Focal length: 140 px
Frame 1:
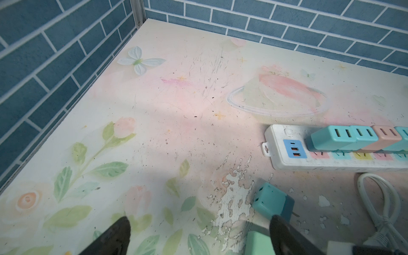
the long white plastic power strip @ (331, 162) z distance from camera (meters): 0.25
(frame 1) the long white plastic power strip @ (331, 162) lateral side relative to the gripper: right
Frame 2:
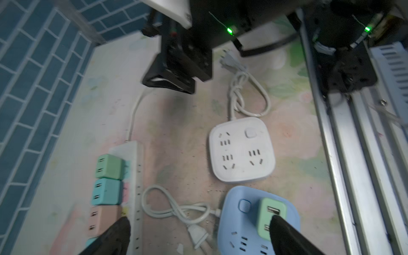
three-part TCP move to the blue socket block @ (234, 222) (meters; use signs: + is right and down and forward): (0.05, 0.10, 0.07)
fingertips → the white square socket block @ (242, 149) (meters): 0.16
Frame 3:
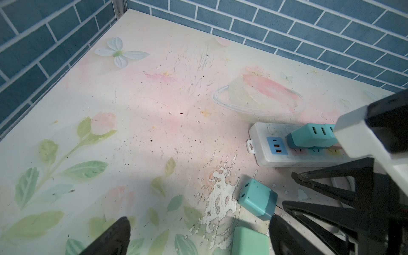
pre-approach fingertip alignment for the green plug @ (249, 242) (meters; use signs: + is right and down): (0.07, 0.11)
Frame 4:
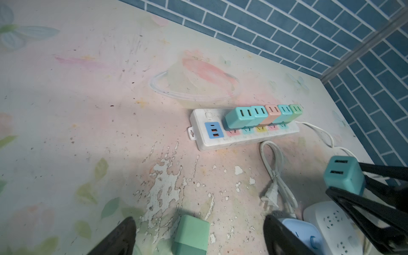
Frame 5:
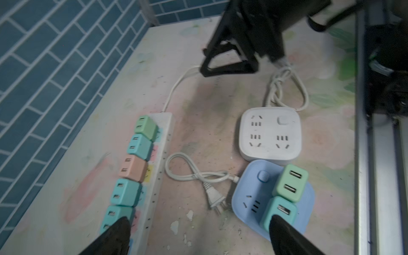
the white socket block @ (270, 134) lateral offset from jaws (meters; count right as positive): 0.13
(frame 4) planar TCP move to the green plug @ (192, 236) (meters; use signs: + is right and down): (-0.01, 0.11)
